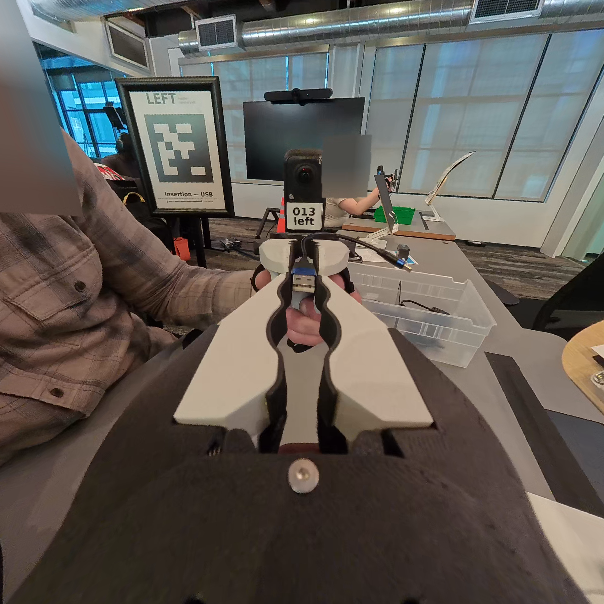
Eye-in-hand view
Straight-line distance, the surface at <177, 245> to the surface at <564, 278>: 4.7m.
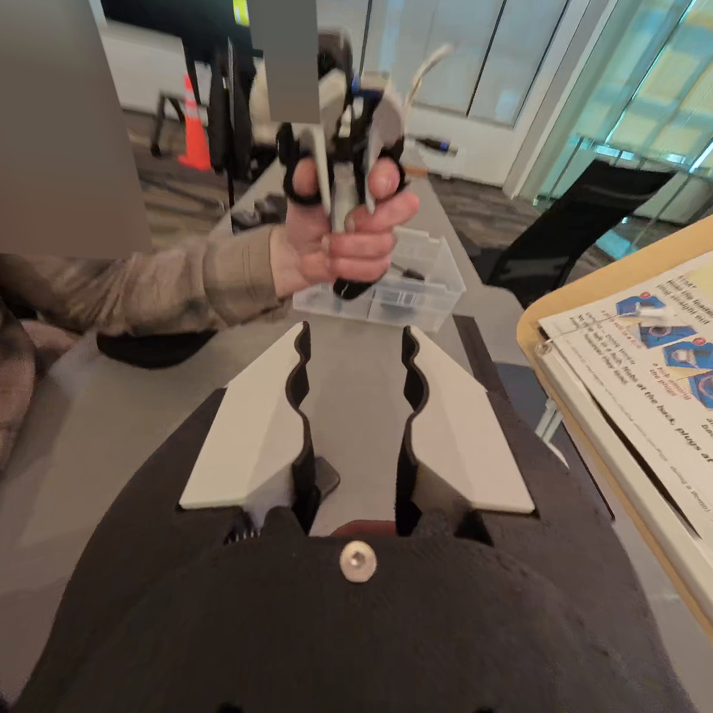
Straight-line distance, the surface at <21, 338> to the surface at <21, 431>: 0.1m.
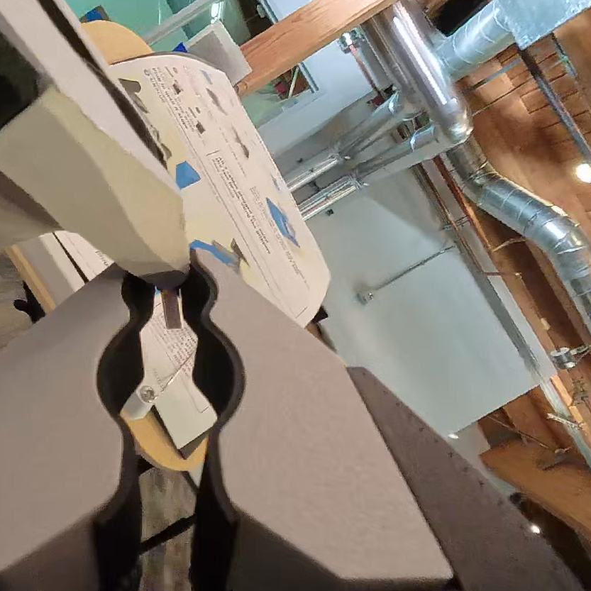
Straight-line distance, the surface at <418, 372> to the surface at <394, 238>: 1.1m.
